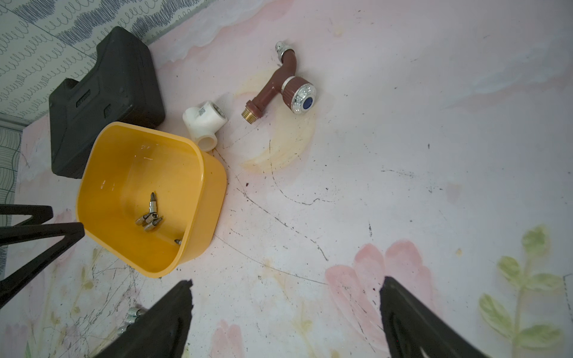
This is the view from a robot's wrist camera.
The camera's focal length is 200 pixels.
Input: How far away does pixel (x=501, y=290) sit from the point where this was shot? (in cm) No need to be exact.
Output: 18 cm
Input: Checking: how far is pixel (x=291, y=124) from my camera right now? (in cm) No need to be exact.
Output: 28 cm
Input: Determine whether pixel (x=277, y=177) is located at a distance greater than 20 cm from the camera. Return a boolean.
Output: true
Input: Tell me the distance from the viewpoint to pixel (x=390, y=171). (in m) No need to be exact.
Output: 0.22 m
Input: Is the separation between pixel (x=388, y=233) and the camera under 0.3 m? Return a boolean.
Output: true
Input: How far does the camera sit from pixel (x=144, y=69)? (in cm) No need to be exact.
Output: 37 cm
